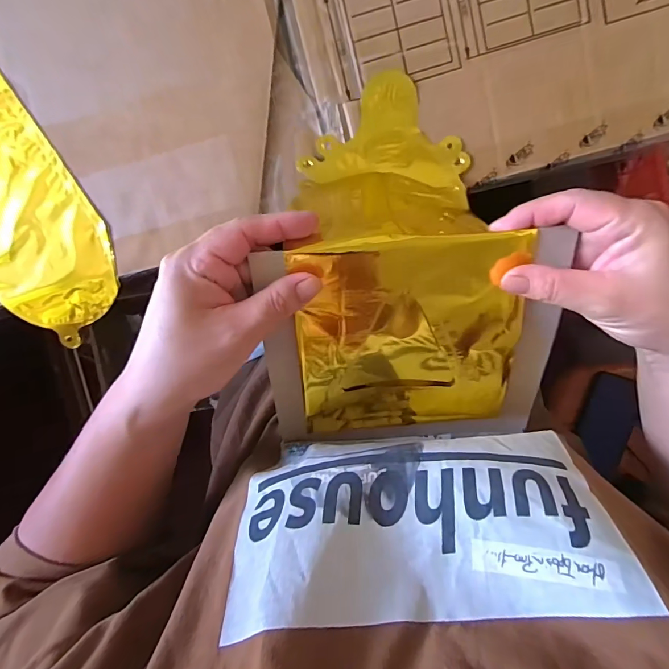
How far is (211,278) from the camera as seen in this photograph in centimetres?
21.2

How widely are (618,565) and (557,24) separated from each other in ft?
1.096

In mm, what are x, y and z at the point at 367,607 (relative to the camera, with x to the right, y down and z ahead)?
(16, 130, 191)

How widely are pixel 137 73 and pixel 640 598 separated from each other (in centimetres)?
43.3

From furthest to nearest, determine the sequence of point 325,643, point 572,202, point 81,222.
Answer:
1. point 81,222
2. point 572,202
3. point 325,643

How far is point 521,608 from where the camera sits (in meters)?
0.193

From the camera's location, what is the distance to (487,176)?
294 millimetres

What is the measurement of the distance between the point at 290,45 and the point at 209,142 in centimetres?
9.0

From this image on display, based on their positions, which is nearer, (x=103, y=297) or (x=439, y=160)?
(x=439, y=160)

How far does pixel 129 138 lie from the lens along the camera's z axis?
302 millimetres

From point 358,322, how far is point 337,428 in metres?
0.096

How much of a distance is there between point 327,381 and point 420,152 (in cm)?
17.9

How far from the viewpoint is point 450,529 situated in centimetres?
21.6

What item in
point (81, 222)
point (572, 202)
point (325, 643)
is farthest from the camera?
point (81, 222)

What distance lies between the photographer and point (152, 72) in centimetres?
29.3

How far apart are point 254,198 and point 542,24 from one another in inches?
9.17

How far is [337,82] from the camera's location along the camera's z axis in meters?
0.289

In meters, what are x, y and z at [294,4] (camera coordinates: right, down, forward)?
(-0.028, -0.232, 0.283)

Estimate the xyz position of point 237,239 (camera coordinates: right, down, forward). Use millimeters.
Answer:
(-51, -50, 212)

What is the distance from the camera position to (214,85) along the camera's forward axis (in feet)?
0.958

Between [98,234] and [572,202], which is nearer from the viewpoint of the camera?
[572,202]

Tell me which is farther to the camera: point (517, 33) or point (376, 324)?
point (517, 33)

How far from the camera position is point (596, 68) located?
279mm
